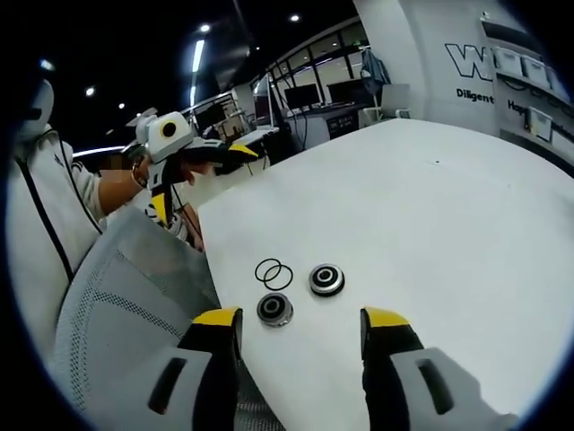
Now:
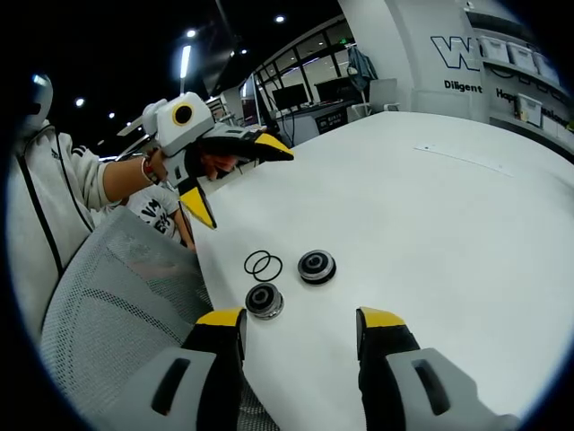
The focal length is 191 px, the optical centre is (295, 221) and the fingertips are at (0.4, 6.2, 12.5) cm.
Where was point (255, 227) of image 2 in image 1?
[264, 232]
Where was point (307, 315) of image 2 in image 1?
[315, 326]
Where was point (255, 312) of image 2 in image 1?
[265, 320]
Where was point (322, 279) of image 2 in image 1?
[331, 293]
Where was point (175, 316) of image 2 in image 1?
[186, 320]
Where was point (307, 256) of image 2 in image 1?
[317, 269]
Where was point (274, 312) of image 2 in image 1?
[285, 321]
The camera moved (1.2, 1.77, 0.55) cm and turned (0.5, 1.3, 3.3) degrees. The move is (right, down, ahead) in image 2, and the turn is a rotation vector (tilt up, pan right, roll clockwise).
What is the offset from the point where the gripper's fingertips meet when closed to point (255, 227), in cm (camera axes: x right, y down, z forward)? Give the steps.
Match in image 1: (264, 232)
Lens distortion: small
Without the rotation = (264, 232) rotated by (-0.5, -1.3, -3.3) degrees = (260, 236)
Parallax in y = 236 - 227 = 9 px, too small to triangulate
Depth by eye ≈ 34.5 cm
Right of the camera = (x - centre x) · depth / focal length = (255 - 295) · 34.5 / 191 = -7.2 cm
Down from the camera = (y - centre y) · depth / focal length = (227 - 221) · 34.5 / 191 = 1.1 cm
From the fingertips = (right, down, depth) - fingertips = (-7.2, 1.1, 34.5) - (0.4, 6.2, 12.5) = (-7.6, -5.1, 22.0) cm
If I closed now, would that point be between the fingertips? no
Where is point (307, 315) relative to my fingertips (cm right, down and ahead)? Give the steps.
Match in image 1: (315, 326)
Lens distortion: too large to triangulate
Depth by eye ≈ 18.1 cm
Right of the camera ≈ 1.3 cm
Down from the camera ≈ 9.8 cm
From the fingertips = (right, down, depth) - fingertips = (1.3, 9.8, 18.1) - (0.4, 6.2, 12.5) = (0.9, 3.6, 5.6) cm
If I closed now, would that point be between the fingertips? no
